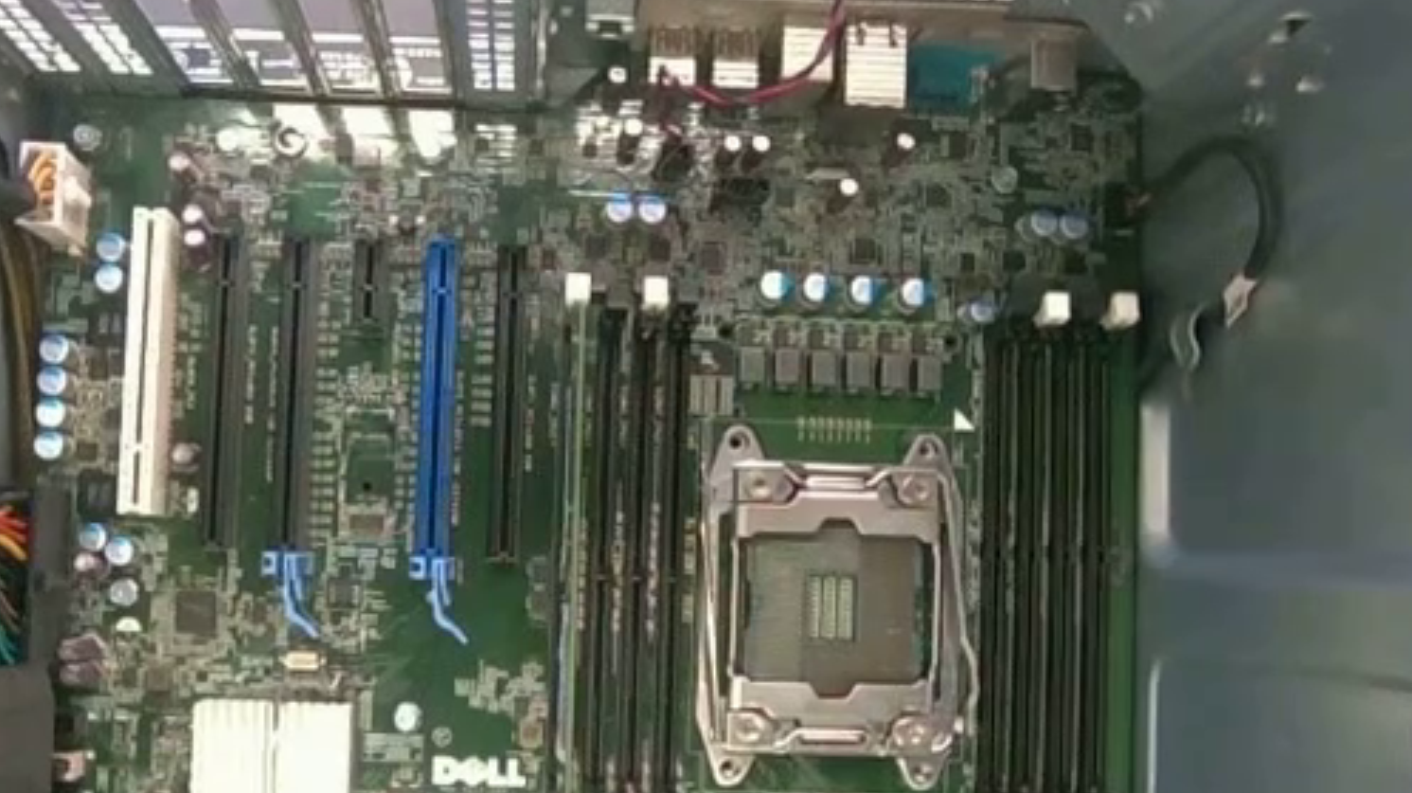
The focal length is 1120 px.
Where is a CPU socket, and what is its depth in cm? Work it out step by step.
Pixel: (833, 621)
Opposite edges: (834, 754), (839, 464)
Apparent span = sqrt((839 - 834)**2 + (754 - 464)**2) = 290 px
Real span ~ 8.4 cm
Distance = focal length * real span / apparent span = 1120 * 8.4 / 290 = 32.4 cm
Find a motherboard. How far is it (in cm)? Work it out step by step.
Pixel: (606, 498)
Opposite edges: (76, 563), (1127, 574)
Apparent span = sqrt((1127 - 76)**2 + (574 - 563)**2) = 1051 px
Real span ~ 30.6 cm
Distance = focal length * real span / apparent span = 1120 * 30.6 / 1051 = 32.6 cm
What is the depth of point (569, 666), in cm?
32.4
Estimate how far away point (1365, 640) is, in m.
0.245
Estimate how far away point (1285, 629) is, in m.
0.271
